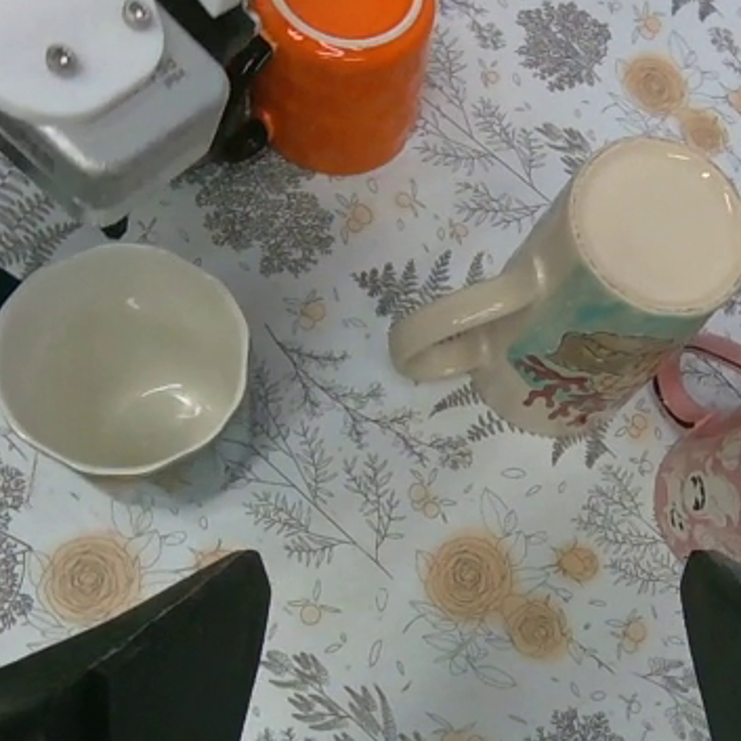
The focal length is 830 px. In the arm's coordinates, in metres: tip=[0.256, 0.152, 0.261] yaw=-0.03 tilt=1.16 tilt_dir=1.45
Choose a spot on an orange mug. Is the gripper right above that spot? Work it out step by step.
Orange mug: pixel (347, 19)
Going straight down, the gripper lands at: (364, 653)
Error right in the image ~ -0.024 m
Error up in the image ~ 0.263 m
Image right, in the arm's axes = (cos(yaw), sin(yaw)) = (cos(-0.03), sin(-0.03)) = (1.000, -0.030)
Image up, in the arm's axes = (-sin(yaw), cos(yaw)) = (0.030, 1.000)
Move = error right * image right + error up * image up = -0.024 * (1.000, -0.030) + 0.263 * (0.030, 1.000) = (-0.016, 0.264) m
Goal = tip + move = (0.256, 0.152) + (-0.016, 0.264) = (0.240, 0.416) m
Distance to move = sqrt((-0.016)**2 + 0.264**2) = 0.264 m
Lined up (within 0.02 m)? 0.264 >= 0.02, so no
